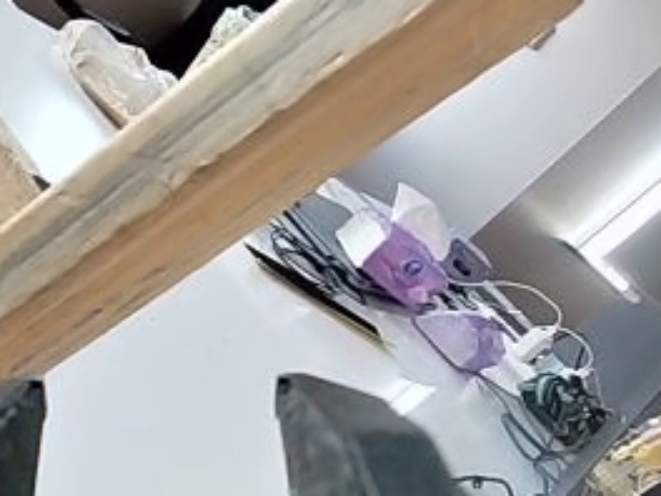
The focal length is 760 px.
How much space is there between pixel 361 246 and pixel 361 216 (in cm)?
5.1

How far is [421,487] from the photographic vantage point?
73 millimetres

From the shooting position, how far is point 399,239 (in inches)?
37.47

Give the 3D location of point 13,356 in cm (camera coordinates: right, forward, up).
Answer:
(-6.1, 13.7, -2.0)

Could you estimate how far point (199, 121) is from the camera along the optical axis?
127 mm

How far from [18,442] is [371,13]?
0.081 m

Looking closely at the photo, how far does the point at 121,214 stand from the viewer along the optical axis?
128mm

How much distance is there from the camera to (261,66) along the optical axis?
126 mm

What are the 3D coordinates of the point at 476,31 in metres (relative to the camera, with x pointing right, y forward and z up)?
(0.021, 0.127, 0.032)

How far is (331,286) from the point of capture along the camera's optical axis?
832 mm

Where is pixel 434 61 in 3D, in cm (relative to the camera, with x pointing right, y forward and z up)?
(1.5, 12.7, 2.8)

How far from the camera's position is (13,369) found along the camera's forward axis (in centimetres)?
13.9

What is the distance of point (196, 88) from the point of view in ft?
0.420

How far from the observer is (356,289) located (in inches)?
35.82
